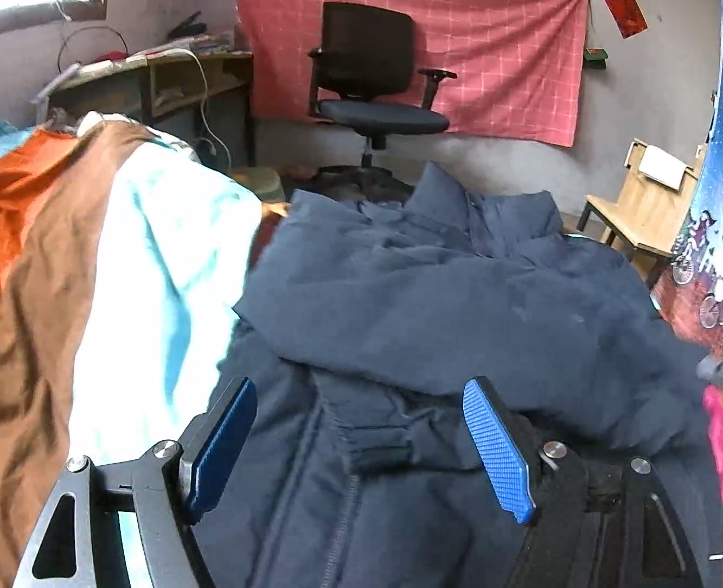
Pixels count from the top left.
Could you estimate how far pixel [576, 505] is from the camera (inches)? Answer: 1.9 inches.
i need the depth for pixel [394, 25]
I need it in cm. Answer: 116.3 centimeters.
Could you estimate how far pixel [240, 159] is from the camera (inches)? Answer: 65.5 inches.
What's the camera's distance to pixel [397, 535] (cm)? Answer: 14.6 centimeters.
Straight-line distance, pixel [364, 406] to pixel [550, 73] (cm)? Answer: 207.7 centimeters.
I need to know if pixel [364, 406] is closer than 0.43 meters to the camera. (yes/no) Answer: Yes.
